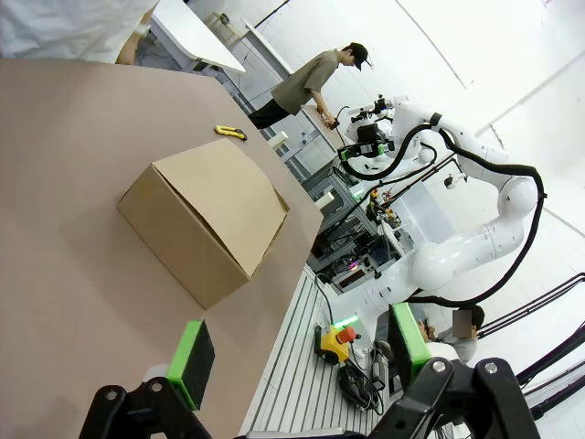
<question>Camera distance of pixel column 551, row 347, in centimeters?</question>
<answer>191.2 cm</answer>
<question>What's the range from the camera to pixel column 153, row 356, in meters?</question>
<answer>0.308 m</answer>
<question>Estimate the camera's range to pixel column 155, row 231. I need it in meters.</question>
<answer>0.383 m</answer>
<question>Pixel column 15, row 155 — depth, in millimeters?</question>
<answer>271 mm</answer>
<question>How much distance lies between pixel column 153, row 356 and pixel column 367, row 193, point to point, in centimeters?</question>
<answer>238.7 cm</answer>
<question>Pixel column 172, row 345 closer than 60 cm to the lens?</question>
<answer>yes</answer>
